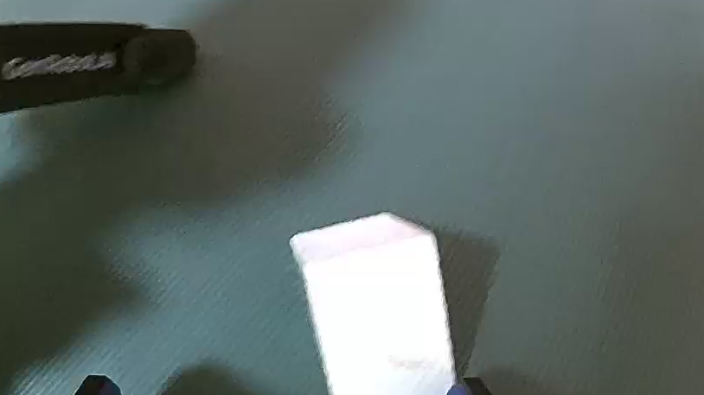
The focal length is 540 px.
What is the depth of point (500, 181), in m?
0.156
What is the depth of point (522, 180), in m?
0.156
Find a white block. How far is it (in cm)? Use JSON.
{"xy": [372, 274], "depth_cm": 11.0}
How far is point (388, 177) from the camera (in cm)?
16.2
